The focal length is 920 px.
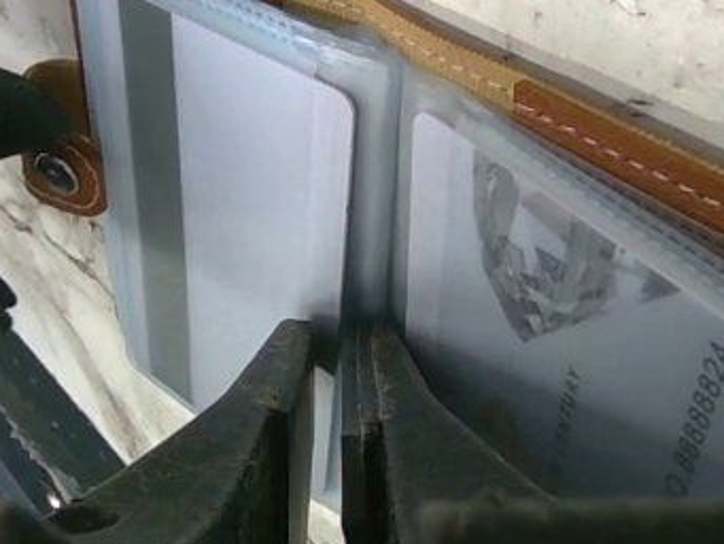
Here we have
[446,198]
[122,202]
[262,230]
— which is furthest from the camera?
[122,202]

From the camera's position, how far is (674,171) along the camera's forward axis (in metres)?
0.09

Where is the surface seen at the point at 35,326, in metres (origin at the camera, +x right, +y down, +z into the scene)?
(-0.116, 0.019, 0.330)

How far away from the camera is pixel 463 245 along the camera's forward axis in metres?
0.12

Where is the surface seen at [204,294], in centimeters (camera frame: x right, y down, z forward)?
(-2.8, 0.4, 16.7)

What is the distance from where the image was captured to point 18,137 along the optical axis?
6.50 inches

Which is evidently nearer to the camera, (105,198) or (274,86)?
(274,86)

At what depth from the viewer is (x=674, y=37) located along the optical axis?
0.09 m

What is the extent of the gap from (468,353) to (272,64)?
48 mm

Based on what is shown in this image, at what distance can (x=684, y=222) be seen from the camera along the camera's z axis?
0.308 ft

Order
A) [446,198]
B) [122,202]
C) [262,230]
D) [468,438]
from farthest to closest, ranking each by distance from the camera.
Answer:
[122,202], [262,230], [446,198], [468,438]

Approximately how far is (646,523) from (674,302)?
0.207 feet

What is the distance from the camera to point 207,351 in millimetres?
176

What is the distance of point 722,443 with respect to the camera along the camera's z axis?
9.5 centimetres

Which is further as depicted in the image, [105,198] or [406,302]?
[105,198]

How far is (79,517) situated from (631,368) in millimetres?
59

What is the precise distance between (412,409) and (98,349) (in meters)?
0.20

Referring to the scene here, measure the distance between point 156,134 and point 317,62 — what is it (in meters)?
0.04

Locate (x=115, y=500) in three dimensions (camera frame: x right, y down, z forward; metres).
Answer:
(-0.021, 0.019, 0.078)

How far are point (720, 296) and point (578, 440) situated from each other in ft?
0.10

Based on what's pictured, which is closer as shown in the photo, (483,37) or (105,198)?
(483,37)

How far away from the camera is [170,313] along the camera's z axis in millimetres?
180

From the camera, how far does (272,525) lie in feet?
0.28
